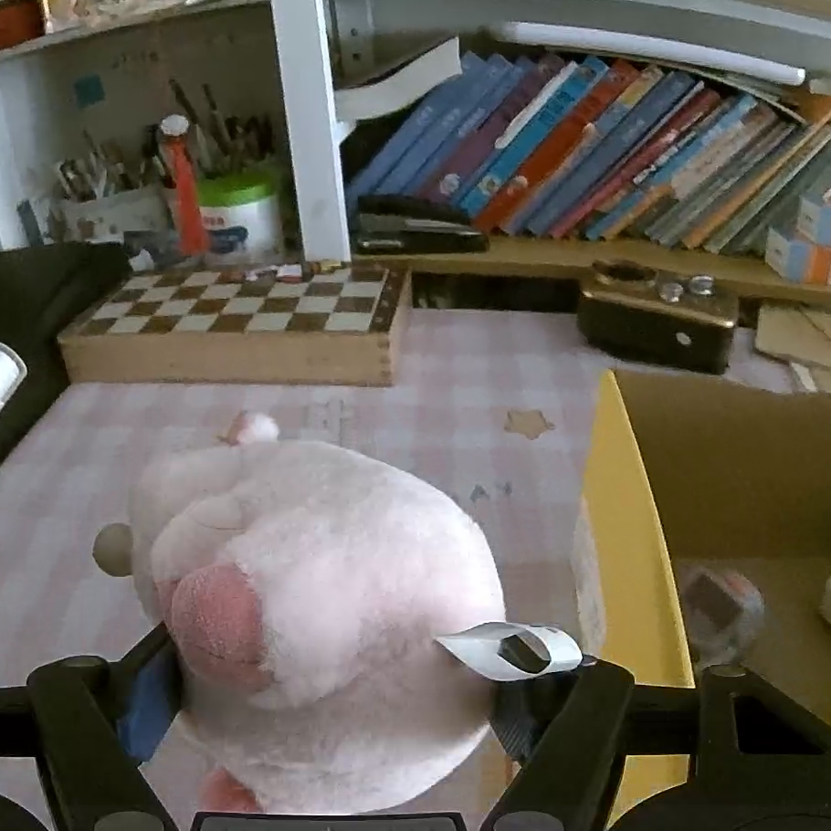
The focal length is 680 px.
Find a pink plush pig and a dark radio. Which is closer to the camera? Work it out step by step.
Pink plush pig: pixel (320, 602), depth ≈ 9.4 cm
Dark radio: pixel (658, 319), depth ≈ 48.0 cm
Compare the depths: 9.4 < 48.0
Closer: pink plush pig
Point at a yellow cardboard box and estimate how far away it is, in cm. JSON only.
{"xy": [631, 529], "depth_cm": 23.1}
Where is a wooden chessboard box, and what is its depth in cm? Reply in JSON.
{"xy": [238, 332], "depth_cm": 50.6}
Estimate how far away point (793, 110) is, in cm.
49.7
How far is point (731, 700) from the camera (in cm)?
7.6
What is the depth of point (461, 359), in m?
0.54
